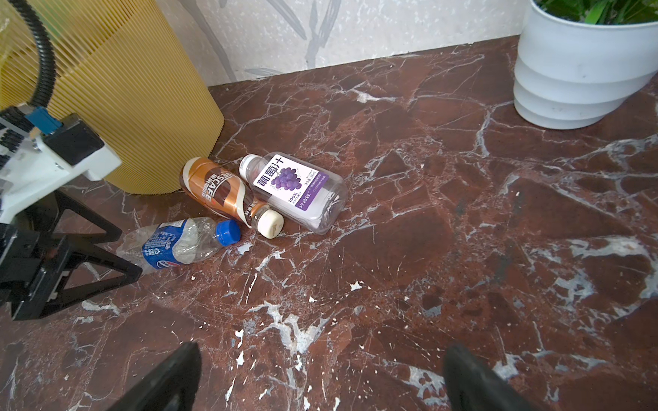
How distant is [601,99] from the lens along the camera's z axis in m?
0.258

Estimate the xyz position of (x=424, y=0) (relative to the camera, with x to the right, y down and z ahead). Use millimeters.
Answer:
(151, -305, 415)

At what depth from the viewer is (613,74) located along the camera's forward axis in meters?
0.235

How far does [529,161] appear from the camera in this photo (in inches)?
11.64

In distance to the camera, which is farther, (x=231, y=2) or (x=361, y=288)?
(x=231, y=2)

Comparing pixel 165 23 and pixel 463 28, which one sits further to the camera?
pixel 463 28

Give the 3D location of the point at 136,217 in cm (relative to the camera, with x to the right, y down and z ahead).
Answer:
(-33.2, 1.9, 42.0)

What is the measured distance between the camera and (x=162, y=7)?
500 mm

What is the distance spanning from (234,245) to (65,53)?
10.41 inches

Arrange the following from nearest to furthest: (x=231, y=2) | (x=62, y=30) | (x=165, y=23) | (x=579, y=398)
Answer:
(x=579, y=398) < (x=62, y=30) < (x=165, y=23) < (x=231, y=2)

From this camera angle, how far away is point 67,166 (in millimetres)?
201

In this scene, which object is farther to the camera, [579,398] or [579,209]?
[579,209]

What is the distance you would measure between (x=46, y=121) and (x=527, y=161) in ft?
1.491

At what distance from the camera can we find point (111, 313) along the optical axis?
33.3 cm

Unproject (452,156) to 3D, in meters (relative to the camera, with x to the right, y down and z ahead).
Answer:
(0.153, -0.056, 0.324)

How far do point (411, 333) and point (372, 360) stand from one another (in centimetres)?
4.3

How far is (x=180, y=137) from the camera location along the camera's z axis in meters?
0.391

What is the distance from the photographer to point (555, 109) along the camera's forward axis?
0.283m

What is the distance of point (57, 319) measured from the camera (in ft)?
1.162

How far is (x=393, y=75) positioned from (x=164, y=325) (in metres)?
0.483

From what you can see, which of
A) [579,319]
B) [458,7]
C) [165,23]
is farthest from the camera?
[458,7]

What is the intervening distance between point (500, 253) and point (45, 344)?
1.941 feet

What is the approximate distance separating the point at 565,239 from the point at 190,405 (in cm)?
31.6
